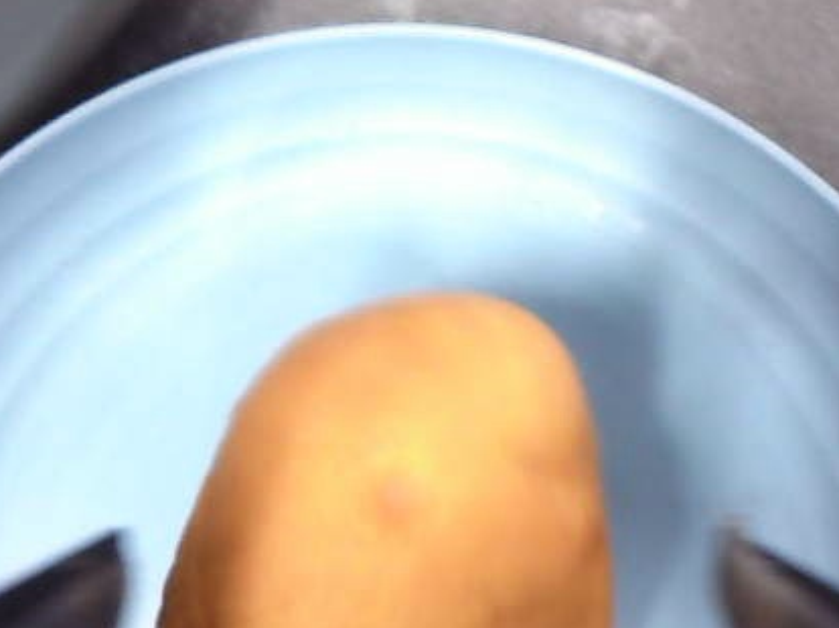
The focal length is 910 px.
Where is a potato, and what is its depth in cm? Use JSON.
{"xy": [384, 622], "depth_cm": 10.4}
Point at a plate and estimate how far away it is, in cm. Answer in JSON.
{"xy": [33, 379], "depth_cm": 17.0}
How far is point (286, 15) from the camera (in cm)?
18.8
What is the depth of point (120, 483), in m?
0.17
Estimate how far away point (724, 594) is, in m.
0.11
